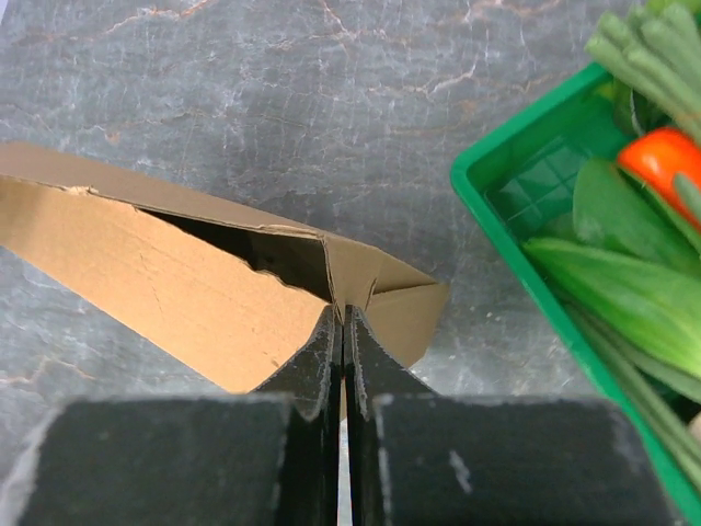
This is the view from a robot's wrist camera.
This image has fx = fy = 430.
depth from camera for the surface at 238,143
approx. 42.8 centimeters

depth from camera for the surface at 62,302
approx. 48.7 centimeters

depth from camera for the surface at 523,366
approx. 32.9 centimeters

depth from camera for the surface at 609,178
approx. 25.6 centimeters

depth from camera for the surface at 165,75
approx. 46.4 centimeters

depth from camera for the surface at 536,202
approx. 33.4 centimeters

